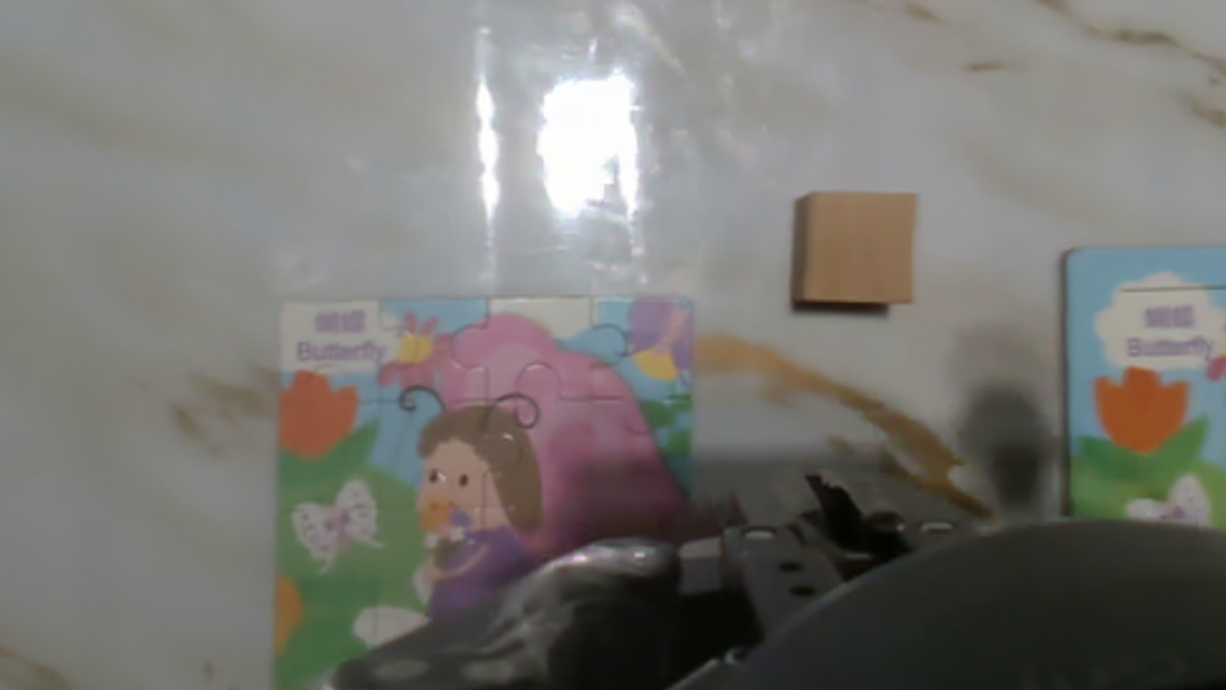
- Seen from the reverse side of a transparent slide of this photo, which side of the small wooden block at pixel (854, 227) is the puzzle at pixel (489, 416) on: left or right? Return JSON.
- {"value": "right"}
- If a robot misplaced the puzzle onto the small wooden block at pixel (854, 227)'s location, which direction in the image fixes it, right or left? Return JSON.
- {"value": "left"}
